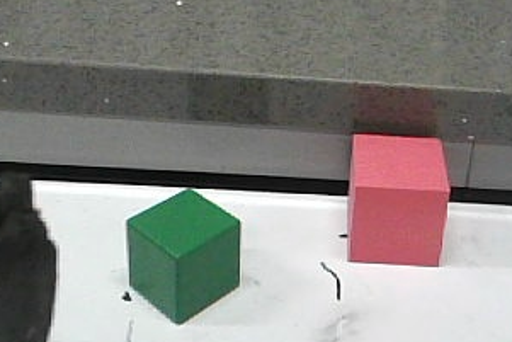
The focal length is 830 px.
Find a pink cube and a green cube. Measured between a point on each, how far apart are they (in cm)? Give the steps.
Pink cube: at (400, 188), depth ≈ 51.2 cm
Green cube: at (181, 240), depth ≈ 47.2 cm
Offset in the image plane ≈ 12.9 cm
Depth offset = 51.2 - 47.2 = 4.0 cm
Distance = sqrt(offset in the image plane^2 + depth offset^2) = sqrt(12.9^2 + 4.0^2) = 13.5 cm
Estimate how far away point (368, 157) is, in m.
0.540
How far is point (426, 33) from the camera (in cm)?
63.4
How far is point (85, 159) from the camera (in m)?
0.597
